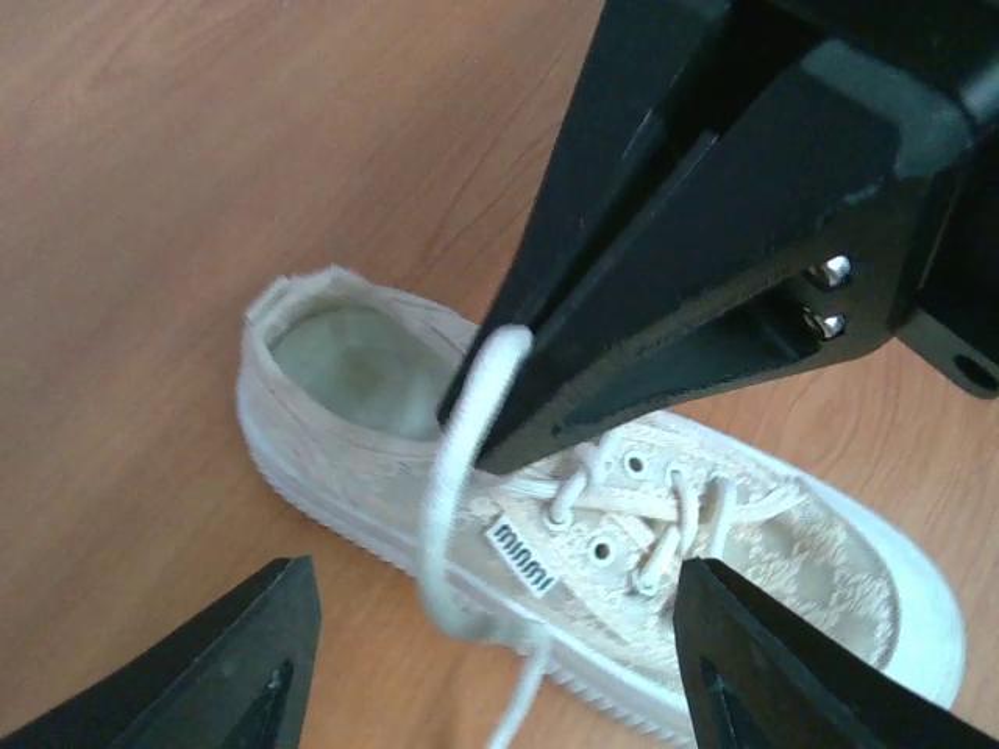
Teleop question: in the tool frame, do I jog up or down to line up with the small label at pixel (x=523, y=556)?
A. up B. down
B

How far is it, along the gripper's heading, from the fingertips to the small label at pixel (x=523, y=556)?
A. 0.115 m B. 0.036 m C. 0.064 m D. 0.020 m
C

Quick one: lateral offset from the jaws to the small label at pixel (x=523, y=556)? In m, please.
0.007 m to the right

